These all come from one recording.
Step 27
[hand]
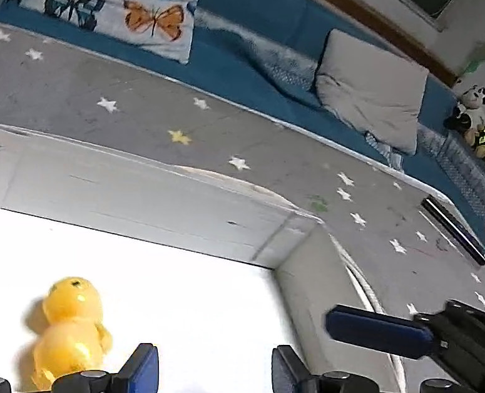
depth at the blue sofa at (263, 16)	1.876 m.
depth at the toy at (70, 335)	0.213 m.
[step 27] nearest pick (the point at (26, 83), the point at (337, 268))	The point at (337, 268).
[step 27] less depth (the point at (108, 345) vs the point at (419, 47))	The point at (108, 345).
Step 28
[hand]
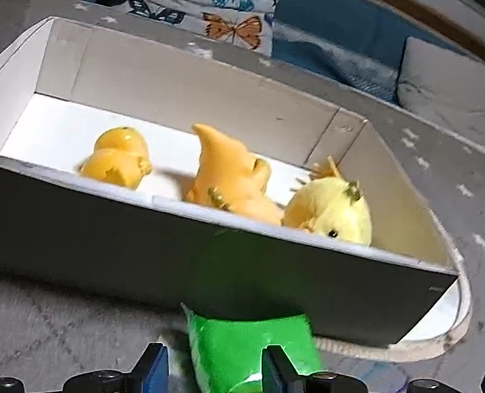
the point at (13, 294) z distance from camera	0.206 m.
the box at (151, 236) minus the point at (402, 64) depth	-1.821 m.
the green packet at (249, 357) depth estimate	0.207 m.
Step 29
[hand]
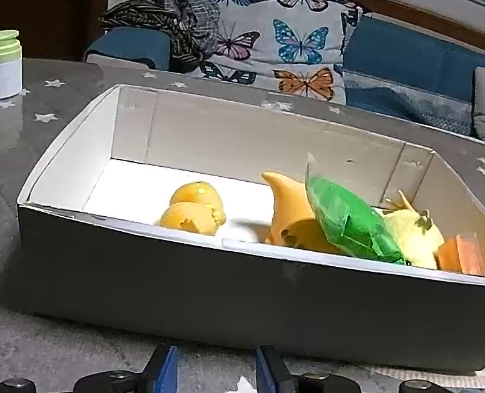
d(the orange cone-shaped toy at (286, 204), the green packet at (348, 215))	0.078 m.
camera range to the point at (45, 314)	0.229 m.
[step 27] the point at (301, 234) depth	0.384 m.
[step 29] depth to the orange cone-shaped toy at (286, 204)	0.301 m.
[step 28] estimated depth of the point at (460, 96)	1.973 m.
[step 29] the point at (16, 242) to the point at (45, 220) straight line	0.105 m.
